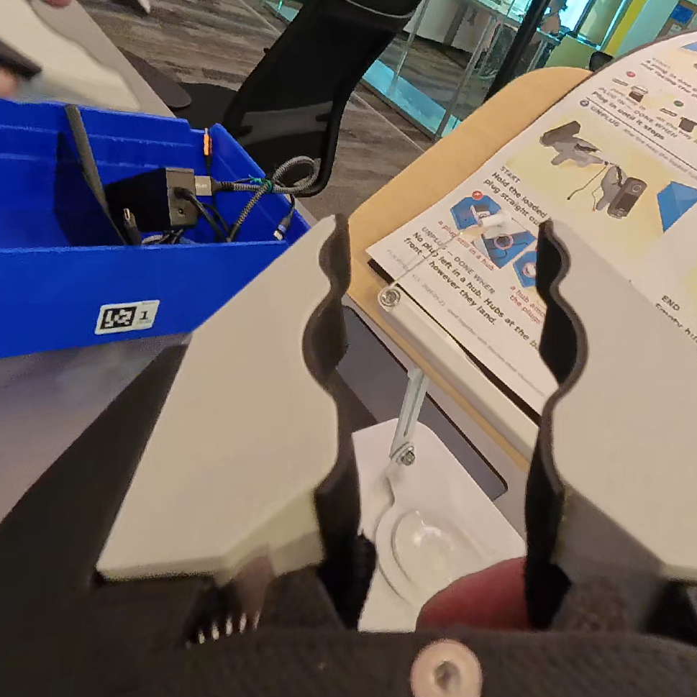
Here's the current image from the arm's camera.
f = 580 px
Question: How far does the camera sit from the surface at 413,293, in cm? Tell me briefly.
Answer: Maybe 33.5 cm.

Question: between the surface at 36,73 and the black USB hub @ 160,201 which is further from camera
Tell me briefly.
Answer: The black USB hub @ 160,201.

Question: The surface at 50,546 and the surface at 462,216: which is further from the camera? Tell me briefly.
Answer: Probably the surface at 462,216.

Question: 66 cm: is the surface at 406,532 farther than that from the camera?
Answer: no

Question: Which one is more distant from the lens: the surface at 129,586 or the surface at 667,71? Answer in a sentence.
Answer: The surface at 667,71 is the farther one.

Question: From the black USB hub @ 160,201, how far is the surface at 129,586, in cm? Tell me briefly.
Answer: Roughly 41.7 cm.

